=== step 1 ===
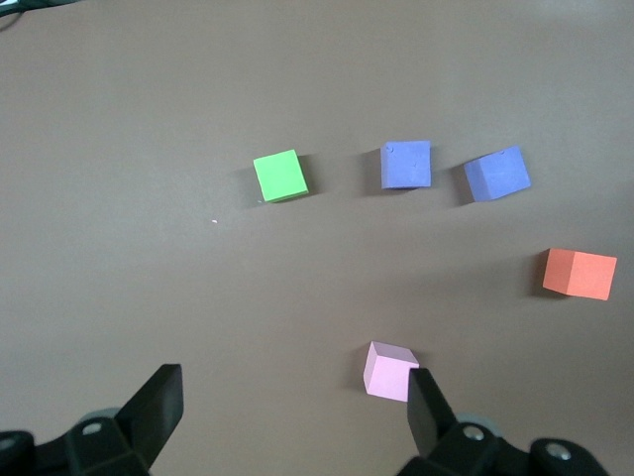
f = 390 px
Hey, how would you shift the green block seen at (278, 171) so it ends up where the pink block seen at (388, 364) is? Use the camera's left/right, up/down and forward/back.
Right by 15.3 cm, then down by 26.9 cm, then forward by 1.9 cm
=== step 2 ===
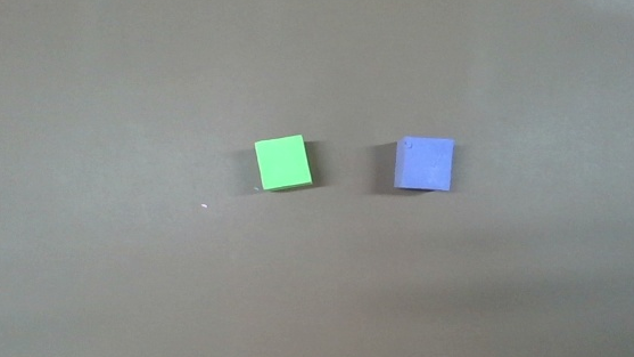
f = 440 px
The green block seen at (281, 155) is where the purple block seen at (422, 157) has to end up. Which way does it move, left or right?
Left
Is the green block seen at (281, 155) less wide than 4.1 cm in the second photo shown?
No
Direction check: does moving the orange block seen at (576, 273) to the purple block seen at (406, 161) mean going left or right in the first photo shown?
Left
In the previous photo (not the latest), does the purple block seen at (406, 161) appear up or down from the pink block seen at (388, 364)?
Up
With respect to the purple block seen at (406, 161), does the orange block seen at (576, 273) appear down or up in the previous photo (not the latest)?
Down
